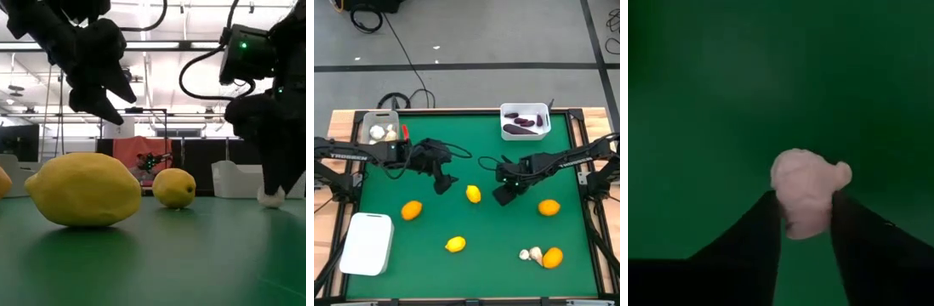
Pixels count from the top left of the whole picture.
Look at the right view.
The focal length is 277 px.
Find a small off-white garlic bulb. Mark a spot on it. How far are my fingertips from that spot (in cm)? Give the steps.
Where the fingertips would meet: pixel (806, 201), depth ≈ 10.9 cm
Small off-white garlic bulb: pixel (806, 184), depth ≈ 10.6 cm
Ahead = object depth − fingertip depth = 10.6 − 10.9 = -0.3 cm
Right of the fingertips ≈ -0.1 cm
Down from the fingertips ≈ -0.7 cm
Total distance = √(ahead² + right² + down²) = √((-0.3)² + (-0.1)² + (-0.7)²) = 0.8 cm
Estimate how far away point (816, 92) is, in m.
0.11
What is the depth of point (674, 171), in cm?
13.9
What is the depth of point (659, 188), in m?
0.14
